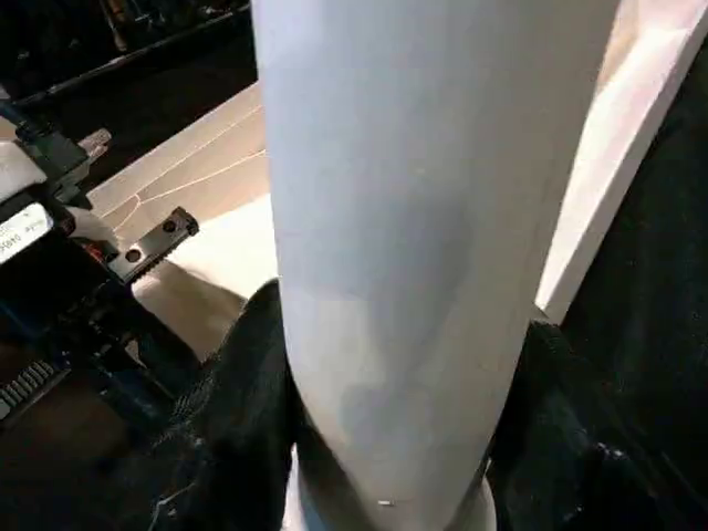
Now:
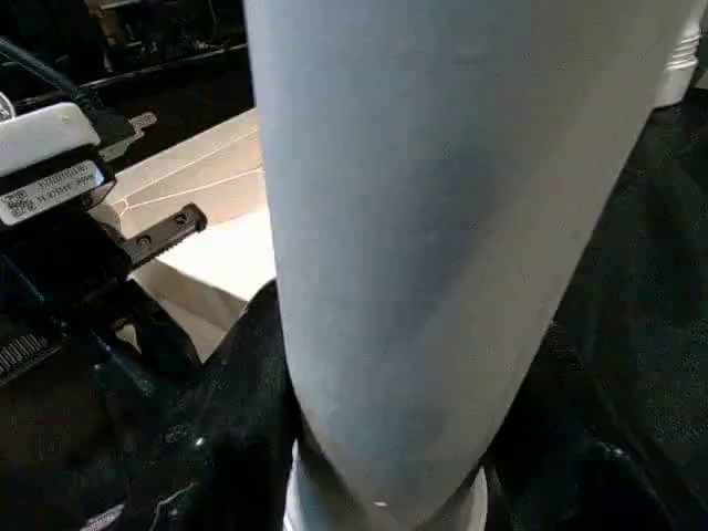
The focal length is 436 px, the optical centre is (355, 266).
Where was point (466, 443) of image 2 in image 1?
on the gripper
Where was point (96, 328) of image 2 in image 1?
[92, 351]
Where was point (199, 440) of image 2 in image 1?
on the gripper
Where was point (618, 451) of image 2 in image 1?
on the gripper
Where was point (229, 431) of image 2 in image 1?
on the gripper
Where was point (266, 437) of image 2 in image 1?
on the gripper
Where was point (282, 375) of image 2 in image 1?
on the gripper
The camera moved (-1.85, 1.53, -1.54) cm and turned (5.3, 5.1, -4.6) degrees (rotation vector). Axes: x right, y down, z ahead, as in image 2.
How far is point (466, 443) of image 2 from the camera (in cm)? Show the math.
In image 1: it moves with the camera, so can't triangulate
Estimated depth ≈ 6.8 cm
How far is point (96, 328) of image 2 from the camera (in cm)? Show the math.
In image 1: (92, 351)
Lens distortion: small
Without the rotation = (92, 351) rotated by (-5.3, -5.1, 4.6) degrees = (21, 375)
Shift in x = 21 − 96 = -75 px
Pixels from centre = 21 − 355 = -334 px
Depth = (focal length × move right − pixels from centre × move ahead) / shift = (436 × (-1.85) − (-334) × (-1.54)) / (-75) = (-806.6 − 514.36) / (-75) = -1320.96 / (-75) = 17.6 cm
